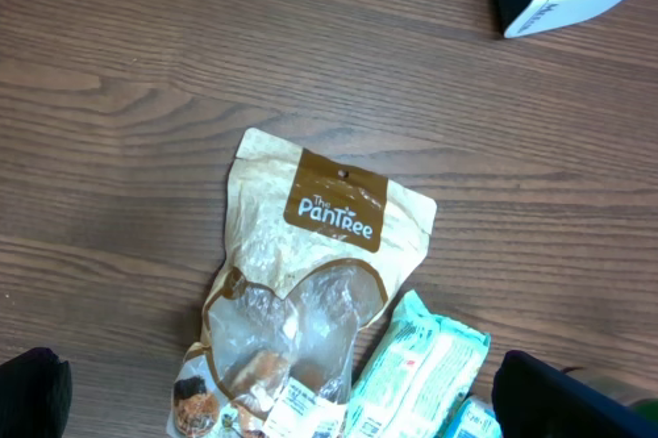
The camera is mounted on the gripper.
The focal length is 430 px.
Input: Relative to the white barcode scanner at (537, 7), is steering to the right a move toward or away from it?
[A] toward
[B] away from
Output: A
Input: To approach the teal packet at (420, 371) from the side facing the white barcode scanner at (537, 7), do I come in from the right or left, in the camera view?
[A] left
[B] right
Output: B
